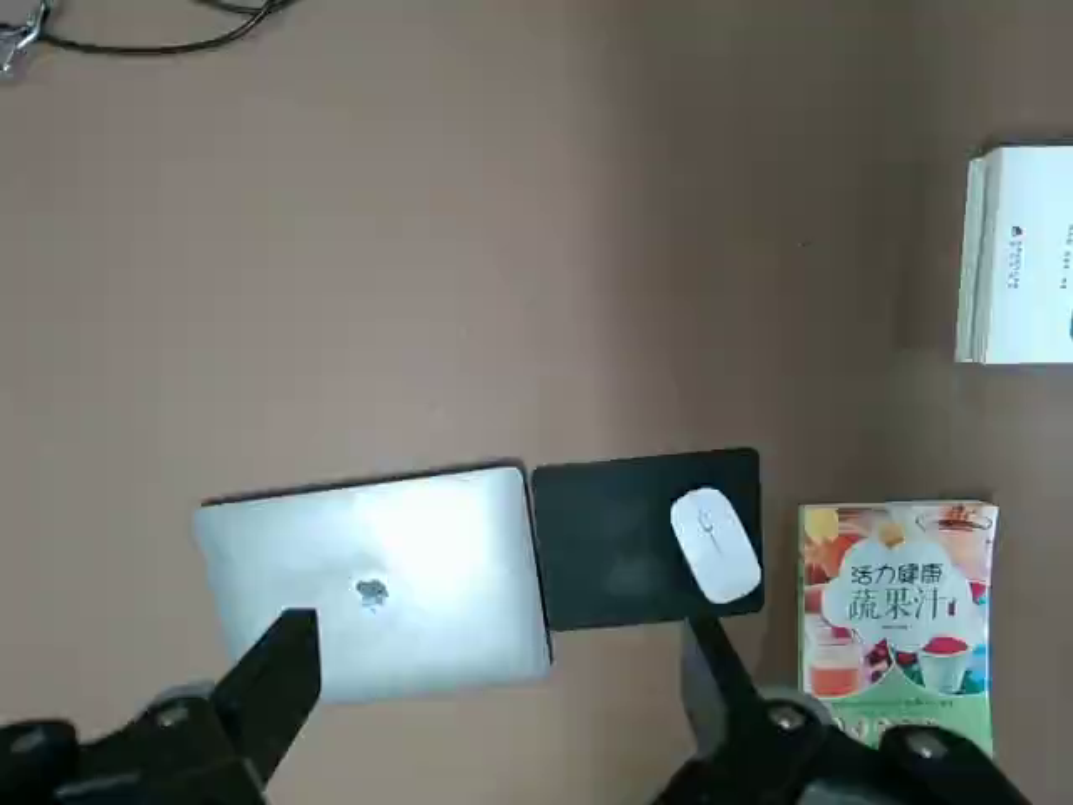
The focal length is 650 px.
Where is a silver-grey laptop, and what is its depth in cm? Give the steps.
Location: (414, 569)
Edge pixels: (221, 610), (535, 570)
Size in pixels = √((535 - 221)² + (610 - 570)²) = 317 px
Physical size ≈ 29.8 cm
Distance = focal length · physical size / size in pixels = 650 · 29.8 / 317 = 61.1 cm
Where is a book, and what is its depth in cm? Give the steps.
Location: (896, 574)
Edge pixels: (799, 623), (985, 627)
Size in pixels = √((985 - 799)² + (627 - 623)²) = 186 px
Physical size ≈ 17.3 cm
Distance = focal length · physical size / size in pixels = 650 · 17.3 / 186 = 60.5 cm
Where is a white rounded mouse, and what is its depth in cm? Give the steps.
Location: (710, 532)
Edge pixels: (685, 558), (743, 531)
Size in pixels = √((743 - 685)² + (558 - 531)²) = 64 px
Physical size ≈ 5.7 cm
Distance = focal length · physical size / size in pixels = 650 · 5.7 / 64 = 57.9 cm
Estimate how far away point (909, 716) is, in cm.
61.0
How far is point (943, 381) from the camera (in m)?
0.581
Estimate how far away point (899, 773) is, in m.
0.089
